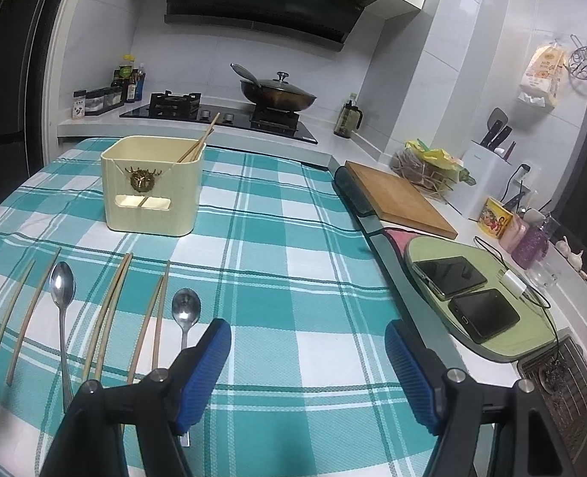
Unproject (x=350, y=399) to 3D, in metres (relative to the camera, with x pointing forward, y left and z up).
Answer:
(0.243, -0.061, -0.175)

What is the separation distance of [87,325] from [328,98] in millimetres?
1392

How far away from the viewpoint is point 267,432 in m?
0.20

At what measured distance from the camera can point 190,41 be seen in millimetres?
972

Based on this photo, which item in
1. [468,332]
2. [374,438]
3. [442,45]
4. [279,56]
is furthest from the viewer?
[279,56]

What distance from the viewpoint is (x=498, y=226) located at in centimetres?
65.5

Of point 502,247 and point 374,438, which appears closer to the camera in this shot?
point 374,438

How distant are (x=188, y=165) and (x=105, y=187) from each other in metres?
0.14

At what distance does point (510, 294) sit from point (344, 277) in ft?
1.12

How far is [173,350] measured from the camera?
0.796ft

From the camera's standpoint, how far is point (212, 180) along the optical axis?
587mm

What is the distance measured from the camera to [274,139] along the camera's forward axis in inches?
32.52

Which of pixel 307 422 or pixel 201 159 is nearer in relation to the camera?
pixel 307 422

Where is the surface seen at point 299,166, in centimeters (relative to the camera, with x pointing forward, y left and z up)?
(81.5, -1.7, 23.1)

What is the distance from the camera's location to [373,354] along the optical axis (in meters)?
0.30

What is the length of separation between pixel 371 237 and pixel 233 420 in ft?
1.35

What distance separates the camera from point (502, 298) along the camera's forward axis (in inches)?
12.92

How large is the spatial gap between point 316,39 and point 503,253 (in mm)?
1230

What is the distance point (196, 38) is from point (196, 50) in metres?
0.07

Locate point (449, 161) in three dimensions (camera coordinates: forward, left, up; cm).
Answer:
(71.2, -49.6, 25.4)

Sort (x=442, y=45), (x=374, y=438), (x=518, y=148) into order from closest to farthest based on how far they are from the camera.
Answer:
1. (x=374, y=438)
2. (x=518, y=148)
3. (x=442, y=45)

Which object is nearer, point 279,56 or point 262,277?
point 262,277

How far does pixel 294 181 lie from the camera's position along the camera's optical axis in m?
0.71
